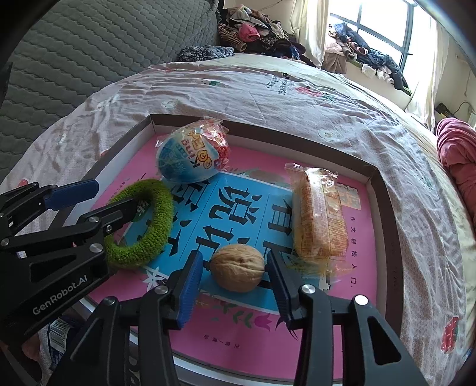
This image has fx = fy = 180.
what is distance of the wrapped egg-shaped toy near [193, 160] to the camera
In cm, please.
Somewhere near 14.2 centimeters.
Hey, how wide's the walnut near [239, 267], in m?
I'd put it at 0.034 meters.
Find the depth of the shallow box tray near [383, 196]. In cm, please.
Estimated at 15.0 centimeters.
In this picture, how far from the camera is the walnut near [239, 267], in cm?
10.2 centimeters, roughly.
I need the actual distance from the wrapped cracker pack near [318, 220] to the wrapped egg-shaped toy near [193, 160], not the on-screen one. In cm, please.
Somewhere around 10.7 centimeters.
